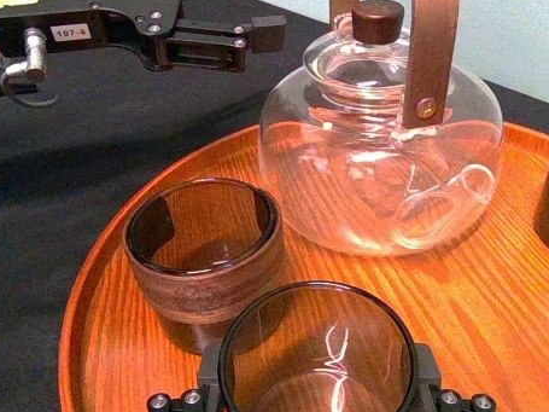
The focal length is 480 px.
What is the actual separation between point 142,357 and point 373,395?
0.113m

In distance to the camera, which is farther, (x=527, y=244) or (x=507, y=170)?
(x=507, y=170)

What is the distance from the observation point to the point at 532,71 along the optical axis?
1.336 feet

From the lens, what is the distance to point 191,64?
0.261m

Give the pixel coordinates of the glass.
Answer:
(317,370)

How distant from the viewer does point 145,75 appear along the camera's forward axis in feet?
1.722

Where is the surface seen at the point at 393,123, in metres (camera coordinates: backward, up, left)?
(-0.225, 0.039, -0.057)

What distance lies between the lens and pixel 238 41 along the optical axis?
0.822ft

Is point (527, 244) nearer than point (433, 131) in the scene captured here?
No

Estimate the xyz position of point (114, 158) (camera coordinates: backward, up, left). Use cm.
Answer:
(-39.3, 3.8, 12.9)

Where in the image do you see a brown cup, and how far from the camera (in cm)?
(200, 254), 26.9 cm

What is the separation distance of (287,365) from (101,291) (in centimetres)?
12.6

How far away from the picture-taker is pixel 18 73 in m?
0.239

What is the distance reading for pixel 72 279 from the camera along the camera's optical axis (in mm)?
287

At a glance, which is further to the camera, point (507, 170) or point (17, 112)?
point (17, 112)

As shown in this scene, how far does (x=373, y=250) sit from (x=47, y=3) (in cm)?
21.1

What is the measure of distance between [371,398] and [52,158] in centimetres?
33.1

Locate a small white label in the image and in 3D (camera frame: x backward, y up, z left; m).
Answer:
[75, 33], at (-0.256, 0.091, 0.104)

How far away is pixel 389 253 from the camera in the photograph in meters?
0.253

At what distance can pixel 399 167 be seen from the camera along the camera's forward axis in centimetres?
22.7
